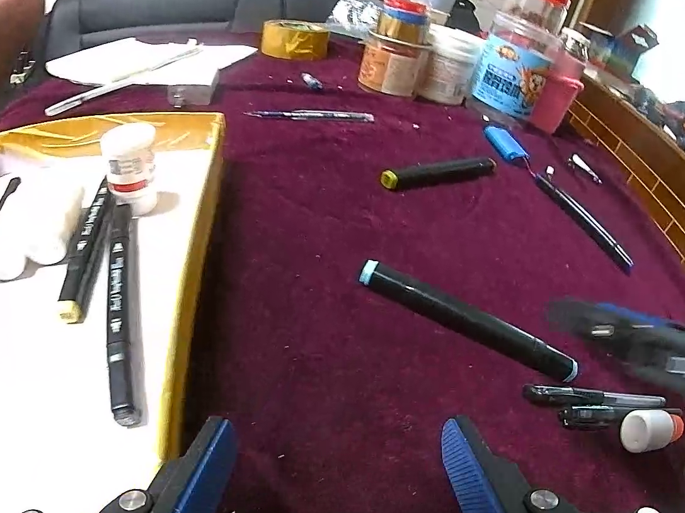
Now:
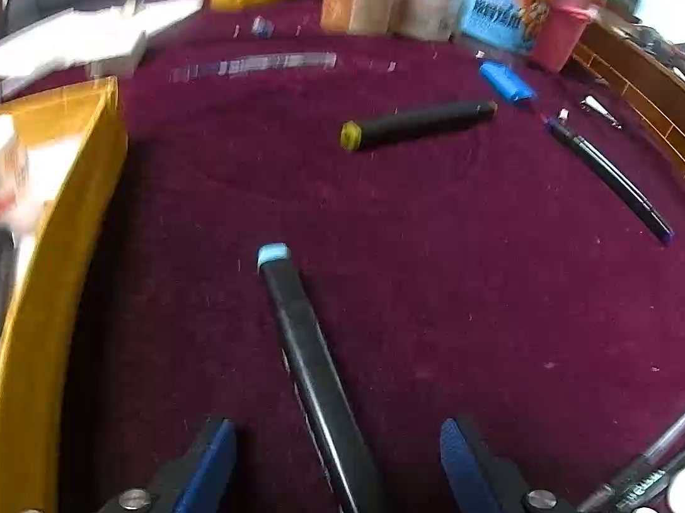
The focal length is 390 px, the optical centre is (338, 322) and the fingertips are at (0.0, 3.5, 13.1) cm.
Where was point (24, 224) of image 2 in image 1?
[146, 205]
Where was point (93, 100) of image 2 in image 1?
[204, 120]
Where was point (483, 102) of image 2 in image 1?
[485, 159]
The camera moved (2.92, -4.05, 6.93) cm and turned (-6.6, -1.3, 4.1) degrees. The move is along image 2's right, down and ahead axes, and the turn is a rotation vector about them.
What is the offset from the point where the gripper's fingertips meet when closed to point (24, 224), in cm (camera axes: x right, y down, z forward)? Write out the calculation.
Same point in image 1: (146, 205)
Lens distortion: too large to triangulate
Depth ≈ 13.9 cm
Right of the camera ≈ -15.2 cm
Down from the camera ≈ -4.8 cm
From the fingertips = (right, down, depth) − fingertips = (-15.2, -4.8, 13.9) − (0.0, 3.5, 13.1) = (-15.2, -8.3, 0.8) cm
Would closing now pinch that exact spot? no
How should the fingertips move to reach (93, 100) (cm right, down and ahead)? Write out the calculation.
Same point in image 1: (204, 120)
Lens distortion: too large to triangulate
Depth ≈ 16.0 cm
Right of the camera ≈ -13.7 cm
Down from the camera ≈ -12.5 cm
From the fingertips = (right, down, depth) − fingertips = (-13.7, -12.5, 16.0) − (0.0, 3.5, 13.1) = (-13.7, -16.0, 2.9) cm
Would closing now pinch that exact spot? no
